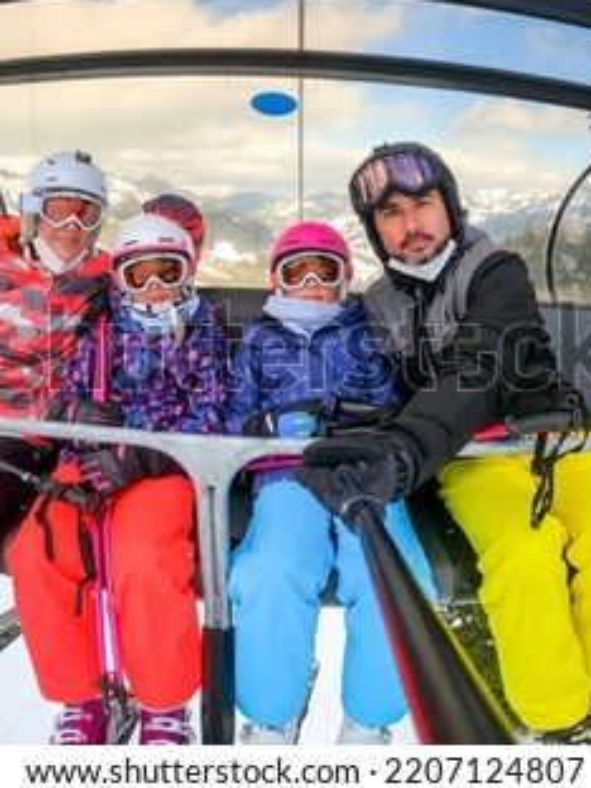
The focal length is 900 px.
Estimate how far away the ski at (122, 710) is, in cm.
235.4
